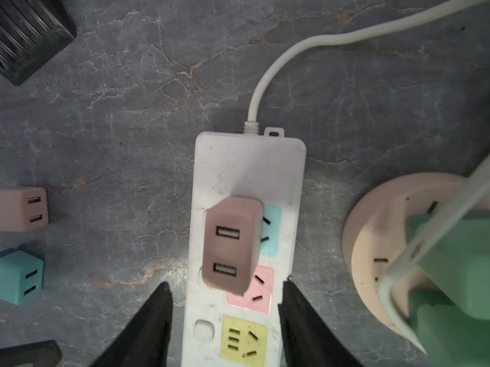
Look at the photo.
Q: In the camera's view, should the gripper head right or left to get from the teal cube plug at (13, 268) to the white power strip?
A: right
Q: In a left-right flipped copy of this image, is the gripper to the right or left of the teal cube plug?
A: left
